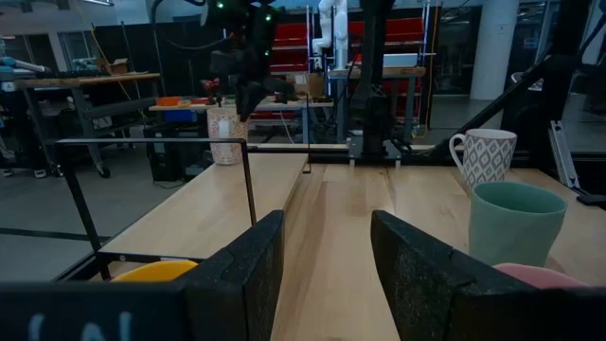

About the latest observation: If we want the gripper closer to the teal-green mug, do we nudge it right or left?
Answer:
Right
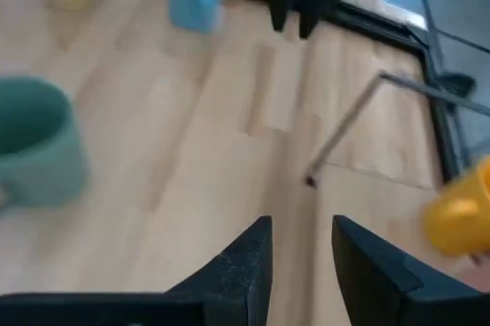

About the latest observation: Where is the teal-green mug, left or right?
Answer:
Left
